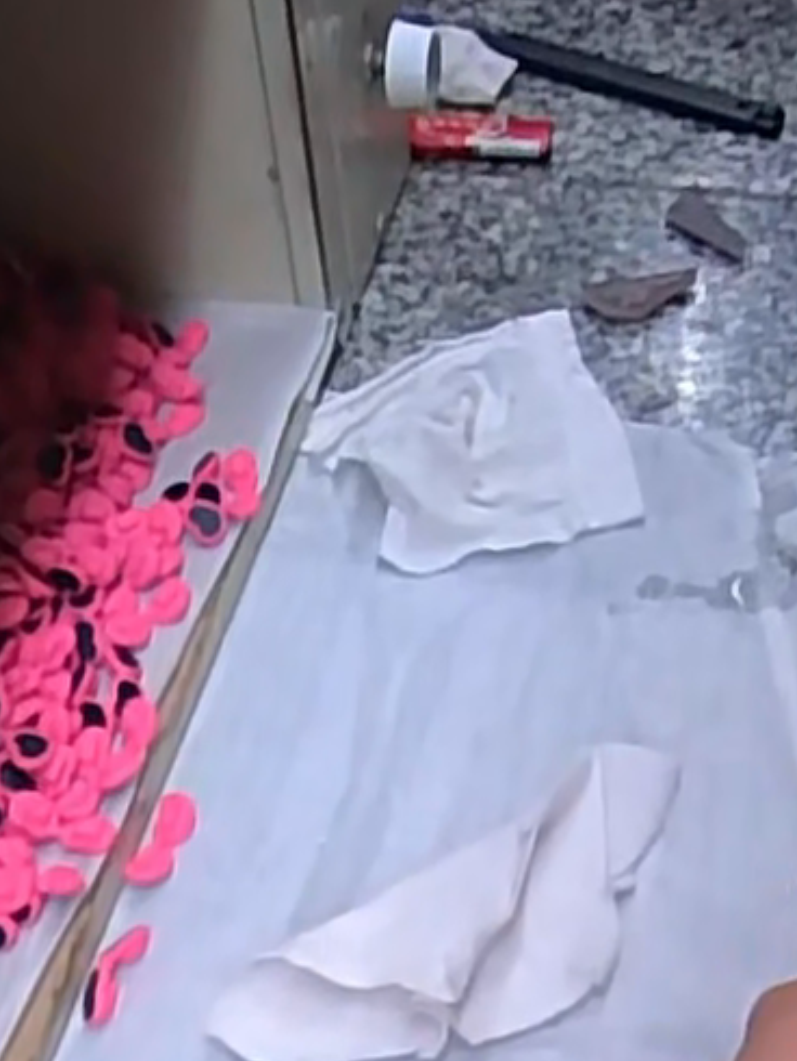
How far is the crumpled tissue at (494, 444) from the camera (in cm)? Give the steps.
Edges: (309, 457), (587, 368)
Actual size ≈ 8.6 cm
Apparent size = √((587 - 309)² + (457 - 368)²) = 292 px
Focal length ≈ 1530 px
Depth = focal length × actual size / apparent size = 1530 × 8.6 / 292 = 45.1 cm
